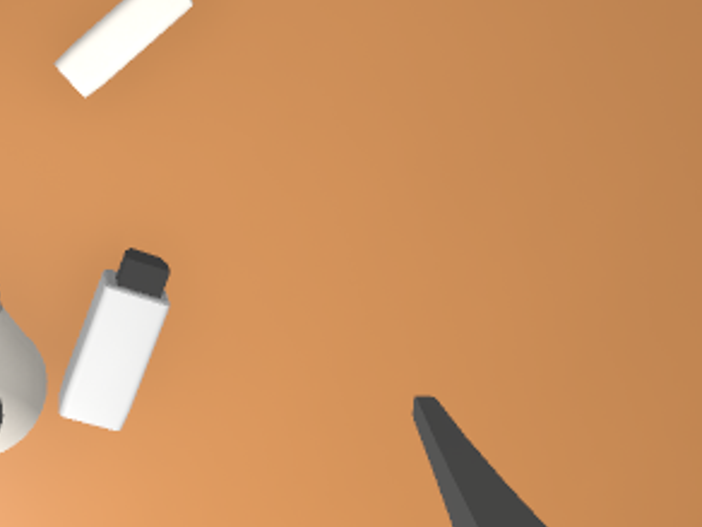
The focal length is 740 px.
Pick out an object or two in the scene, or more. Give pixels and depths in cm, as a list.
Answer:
- plug (116, 342): 19.7 cm

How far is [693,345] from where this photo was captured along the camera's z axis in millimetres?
289

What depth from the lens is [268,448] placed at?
0.242 metres

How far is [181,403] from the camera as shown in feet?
0.744

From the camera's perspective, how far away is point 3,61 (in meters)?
0.179
